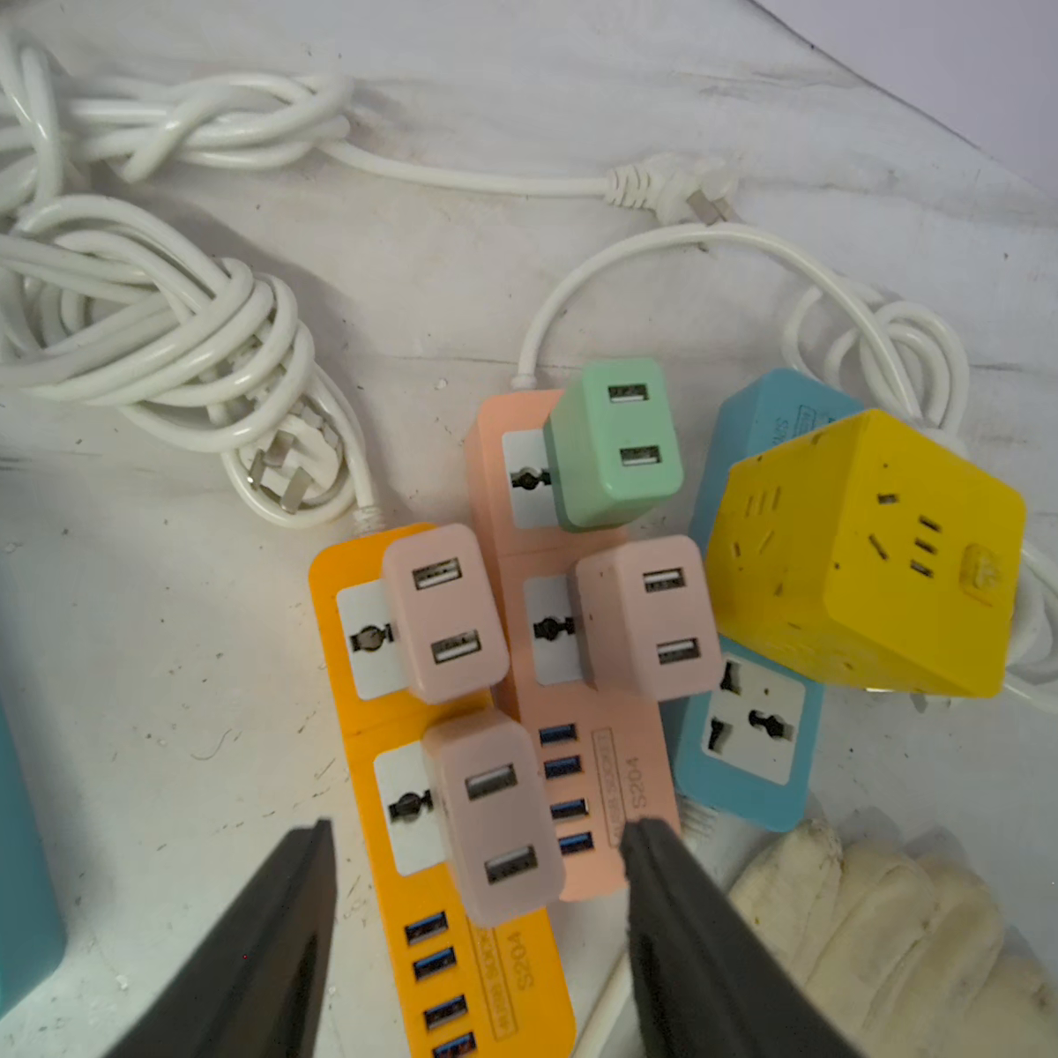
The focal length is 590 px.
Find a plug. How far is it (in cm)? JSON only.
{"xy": [480, 755], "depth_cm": 14.7}
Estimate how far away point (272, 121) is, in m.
0.211
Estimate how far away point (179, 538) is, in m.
0.218
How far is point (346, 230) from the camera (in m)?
0.254
